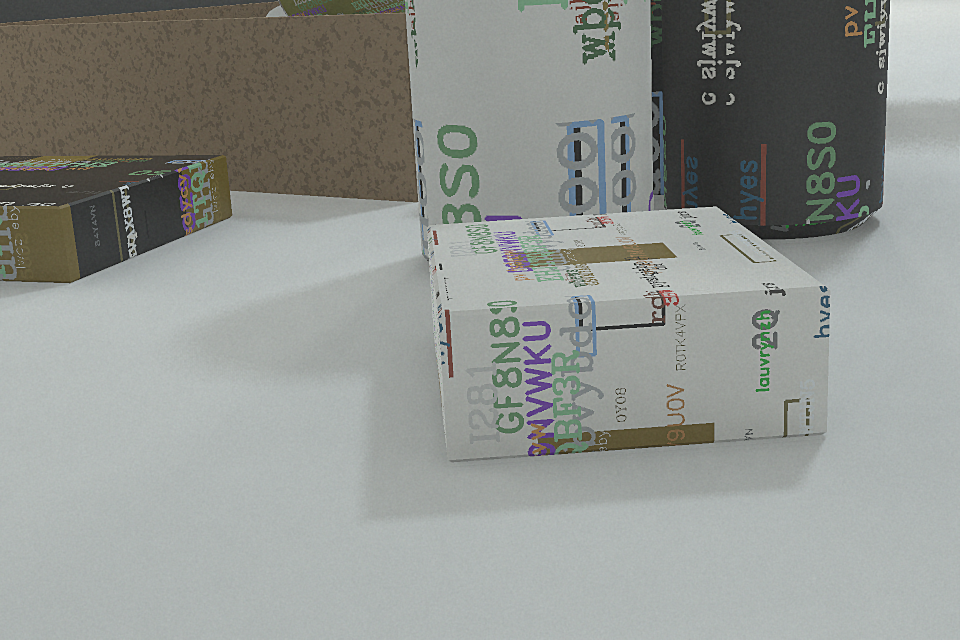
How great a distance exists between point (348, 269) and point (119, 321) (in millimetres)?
78

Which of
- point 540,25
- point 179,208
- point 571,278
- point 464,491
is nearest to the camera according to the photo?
point 464,491

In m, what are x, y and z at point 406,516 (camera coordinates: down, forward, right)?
(0.034, 0.217, -0.013)

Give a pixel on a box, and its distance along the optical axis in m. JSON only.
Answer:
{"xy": [622, 334], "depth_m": 0.234}

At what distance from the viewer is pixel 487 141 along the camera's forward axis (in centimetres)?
35.7

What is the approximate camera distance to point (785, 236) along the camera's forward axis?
407 mm

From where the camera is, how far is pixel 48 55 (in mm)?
601

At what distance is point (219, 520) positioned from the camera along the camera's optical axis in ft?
0.72

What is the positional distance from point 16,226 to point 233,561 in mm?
236

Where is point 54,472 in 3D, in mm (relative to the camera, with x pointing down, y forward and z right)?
(30, 245, -84)

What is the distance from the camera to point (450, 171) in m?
0.37

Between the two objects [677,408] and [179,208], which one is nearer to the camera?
[677,408]

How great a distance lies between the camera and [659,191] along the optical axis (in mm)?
495

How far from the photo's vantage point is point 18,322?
1.173 feet

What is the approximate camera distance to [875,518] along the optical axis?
20.6 cm

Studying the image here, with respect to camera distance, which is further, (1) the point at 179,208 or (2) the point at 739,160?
(1) the point at 179,208

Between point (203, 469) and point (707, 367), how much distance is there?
0.10 meters

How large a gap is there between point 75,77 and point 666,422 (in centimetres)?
44.5
